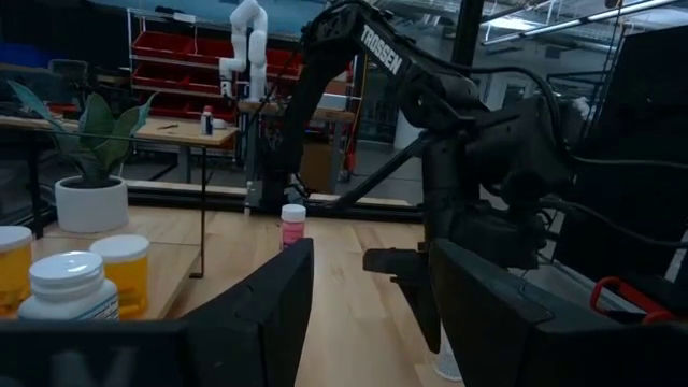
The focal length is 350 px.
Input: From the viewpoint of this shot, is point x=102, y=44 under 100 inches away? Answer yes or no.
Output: no
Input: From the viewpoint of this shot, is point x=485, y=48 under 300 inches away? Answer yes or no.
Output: yes
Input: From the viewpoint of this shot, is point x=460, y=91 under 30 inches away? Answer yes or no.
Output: yes
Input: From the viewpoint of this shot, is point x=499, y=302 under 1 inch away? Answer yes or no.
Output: no
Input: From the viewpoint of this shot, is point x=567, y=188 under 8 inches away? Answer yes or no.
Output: no
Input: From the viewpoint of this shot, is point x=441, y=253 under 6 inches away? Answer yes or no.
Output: yes
